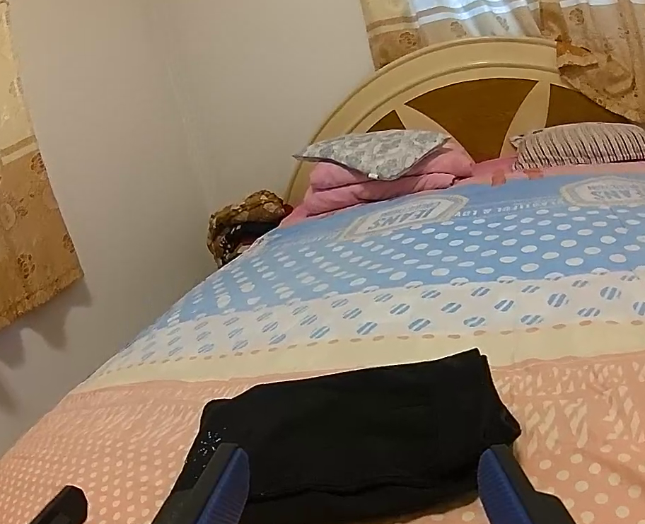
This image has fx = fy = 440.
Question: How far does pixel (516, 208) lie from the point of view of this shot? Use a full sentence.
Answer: Pixel (516, 208) appears at a camera distance of 0.95 m.

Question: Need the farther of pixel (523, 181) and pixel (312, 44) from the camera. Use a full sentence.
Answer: Between pixel (312, 44) and pixel (523, 181), the one that lies farther from the camera is pixel (312, 44).

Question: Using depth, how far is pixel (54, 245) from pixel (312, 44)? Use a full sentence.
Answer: The distance from pixel (54, 245) to pixel (312, 44) is 1.34 m.

